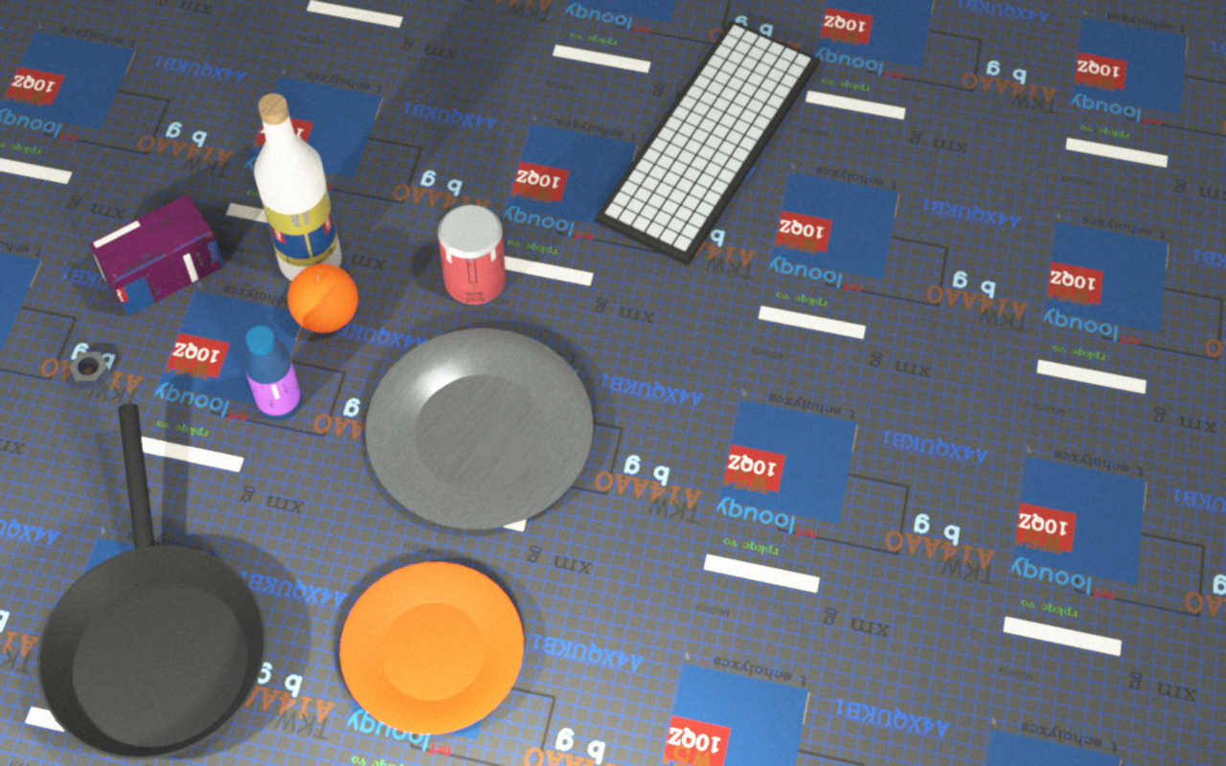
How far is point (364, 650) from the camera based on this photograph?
198.8 cm

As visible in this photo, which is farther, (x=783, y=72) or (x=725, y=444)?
(x=783, y=72)

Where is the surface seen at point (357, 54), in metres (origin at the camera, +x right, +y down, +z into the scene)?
(-0.331, -0.426, 2.400)

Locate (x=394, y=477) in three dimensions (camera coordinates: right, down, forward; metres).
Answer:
(-0.247, 0.106, 2.086)

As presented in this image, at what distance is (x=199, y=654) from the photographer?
1.992 metres

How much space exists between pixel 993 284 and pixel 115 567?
3.520 feet

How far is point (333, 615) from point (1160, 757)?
35.23 inches

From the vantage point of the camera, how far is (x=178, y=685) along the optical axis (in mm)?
1975

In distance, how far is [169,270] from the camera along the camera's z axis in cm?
217.9

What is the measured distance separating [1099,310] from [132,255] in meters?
1.145

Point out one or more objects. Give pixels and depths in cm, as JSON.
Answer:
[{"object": "plate", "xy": [431, 647], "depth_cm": 199.8}, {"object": "keyboard", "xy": [707, 142], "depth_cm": 231.5}]

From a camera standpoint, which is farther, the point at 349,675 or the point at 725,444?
the point at 725,444

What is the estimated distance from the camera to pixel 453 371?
2.162m

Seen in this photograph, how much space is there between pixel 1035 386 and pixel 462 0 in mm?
905

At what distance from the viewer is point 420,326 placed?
2.199m

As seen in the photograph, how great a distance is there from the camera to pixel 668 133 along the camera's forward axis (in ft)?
7.613

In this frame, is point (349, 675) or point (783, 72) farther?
point (783, 72)

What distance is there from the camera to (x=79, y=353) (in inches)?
84.80
